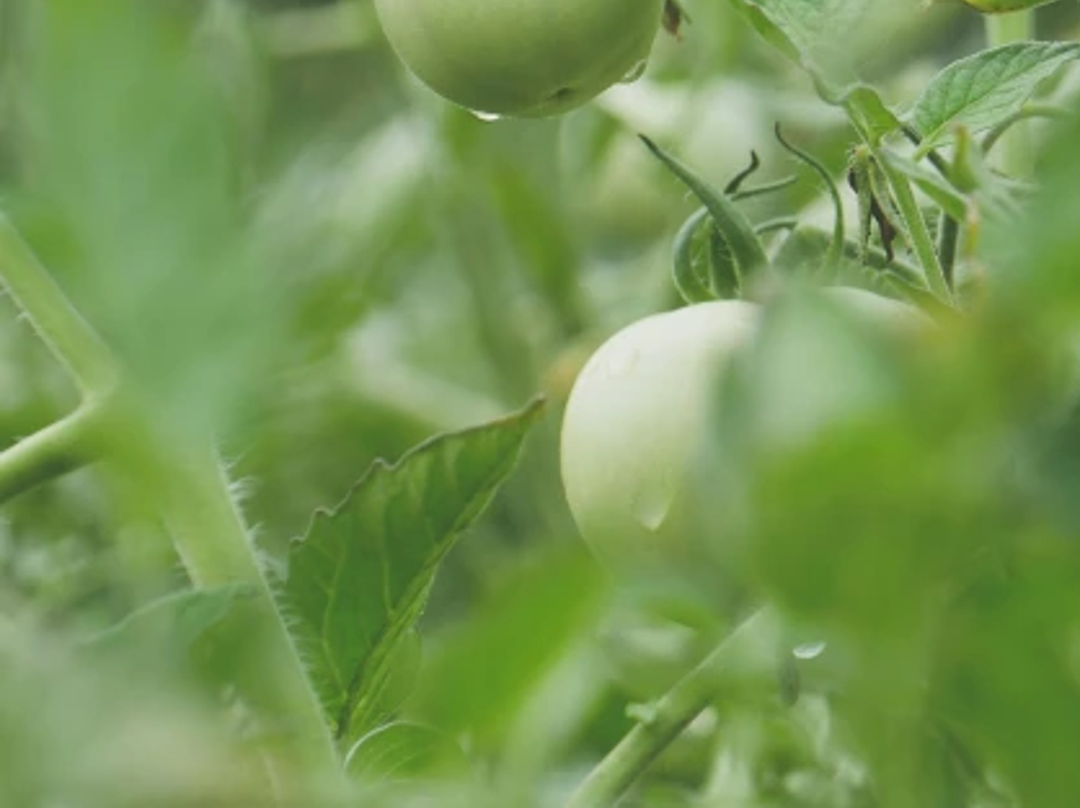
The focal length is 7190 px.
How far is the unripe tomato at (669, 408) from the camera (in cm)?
126.0
